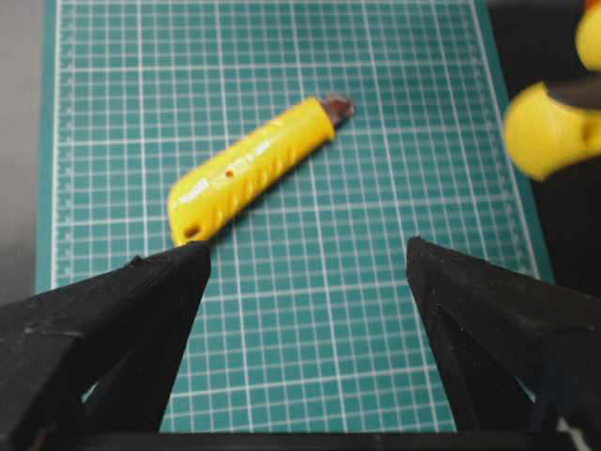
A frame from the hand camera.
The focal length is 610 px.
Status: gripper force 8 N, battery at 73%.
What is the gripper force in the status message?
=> 8 N
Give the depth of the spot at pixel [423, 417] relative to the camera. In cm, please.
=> Around 32.7 centimetres.
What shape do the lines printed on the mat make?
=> The lines form a grid of squares.
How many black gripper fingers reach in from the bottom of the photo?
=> There are two black gripper fingers.
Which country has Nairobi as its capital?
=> Kenya
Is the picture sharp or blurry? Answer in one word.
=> Blurry
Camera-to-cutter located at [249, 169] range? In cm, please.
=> Around 33.6 centimetres.
